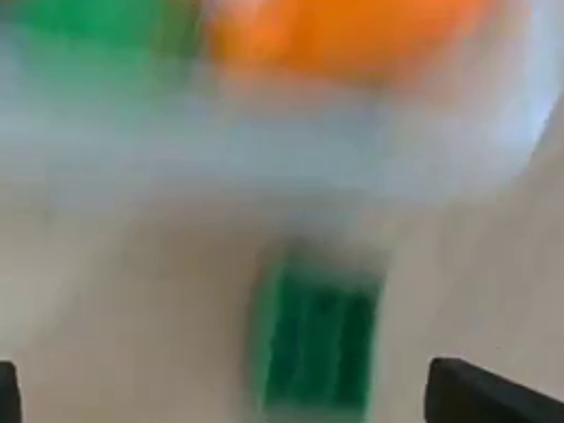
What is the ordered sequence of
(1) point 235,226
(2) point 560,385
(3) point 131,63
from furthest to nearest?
(2) point 560,385 > (1) point 235,226 > (3) point 131,63

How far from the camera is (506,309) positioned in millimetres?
247

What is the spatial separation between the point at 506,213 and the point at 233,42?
0.118 meters

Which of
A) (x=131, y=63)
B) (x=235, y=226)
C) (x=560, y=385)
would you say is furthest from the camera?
(x=560, y=385)

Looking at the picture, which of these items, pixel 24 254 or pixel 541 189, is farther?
pixel 541 189

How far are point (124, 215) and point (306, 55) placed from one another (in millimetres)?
70

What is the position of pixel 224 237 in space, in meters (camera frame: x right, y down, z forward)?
(-0.019, 0.008, 0.220)

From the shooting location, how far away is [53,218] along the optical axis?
20.3 cm

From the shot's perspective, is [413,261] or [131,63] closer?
[131,63]

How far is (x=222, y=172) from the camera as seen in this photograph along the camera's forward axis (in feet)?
0.739

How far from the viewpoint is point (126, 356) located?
0.200 metres

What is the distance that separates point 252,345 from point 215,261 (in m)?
0.028

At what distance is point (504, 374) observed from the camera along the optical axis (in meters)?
0.241

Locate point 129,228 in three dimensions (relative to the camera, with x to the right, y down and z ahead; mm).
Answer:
(-47, 5, 210)

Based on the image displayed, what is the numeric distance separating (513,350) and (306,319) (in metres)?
0.082

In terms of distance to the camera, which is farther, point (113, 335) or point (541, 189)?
point (541, 189)

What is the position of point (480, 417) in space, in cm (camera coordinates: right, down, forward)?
(2.5, 2.7, 9.6)

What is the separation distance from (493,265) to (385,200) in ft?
0.142

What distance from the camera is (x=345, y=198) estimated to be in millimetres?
238

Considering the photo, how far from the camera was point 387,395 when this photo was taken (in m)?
0.225

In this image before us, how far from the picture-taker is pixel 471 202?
0.253 meters

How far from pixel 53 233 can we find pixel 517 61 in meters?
0.179

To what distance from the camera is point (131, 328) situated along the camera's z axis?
203 mm
